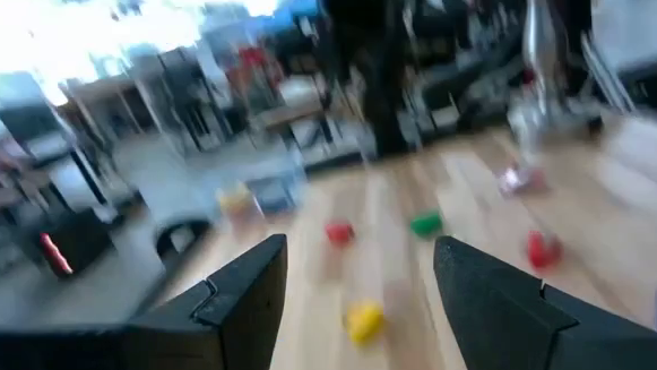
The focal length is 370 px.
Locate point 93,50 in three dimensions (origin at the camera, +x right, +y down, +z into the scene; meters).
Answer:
(-2.884, -1.649, 4.518)

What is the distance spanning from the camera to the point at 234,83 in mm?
5119

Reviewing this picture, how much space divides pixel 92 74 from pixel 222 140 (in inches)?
68.60

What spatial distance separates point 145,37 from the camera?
4727 mm

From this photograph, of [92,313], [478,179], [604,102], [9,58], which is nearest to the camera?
[478,179]

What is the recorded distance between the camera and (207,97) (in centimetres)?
514.6

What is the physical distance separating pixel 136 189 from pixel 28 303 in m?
1.963

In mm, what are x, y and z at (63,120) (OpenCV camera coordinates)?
(-2635, -641, 3652)

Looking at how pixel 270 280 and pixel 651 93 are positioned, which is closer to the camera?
pixel 270 280

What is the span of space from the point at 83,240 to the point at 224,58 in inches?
116.63

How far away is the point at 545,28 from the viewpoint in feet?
1.745

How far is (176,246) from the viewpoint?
66.4 centimetres

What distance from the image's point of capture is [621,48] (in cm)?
75.6

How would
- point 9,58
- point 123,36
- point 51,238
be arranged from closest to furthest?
point 51,238
point 9,58
point 123,36

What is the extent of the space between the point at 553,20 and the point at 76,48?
533.1cm

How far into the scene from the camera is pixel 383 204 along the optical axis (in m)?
0.566

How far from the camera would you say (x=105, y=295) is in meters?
2.656

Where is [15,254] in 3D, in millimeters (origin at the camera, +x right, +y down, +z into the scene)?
(-2813, 620, 3259)

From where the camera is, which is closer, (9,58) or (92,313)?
(92,313)

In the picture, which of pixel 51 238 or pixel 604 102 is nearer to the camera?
pixel 604 102

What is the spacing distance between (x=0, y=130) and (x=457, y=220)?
4.388 metres

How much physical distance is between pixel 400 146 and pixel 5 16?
5272 millimetres

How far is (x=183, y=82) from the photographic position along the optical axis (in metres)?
5.014
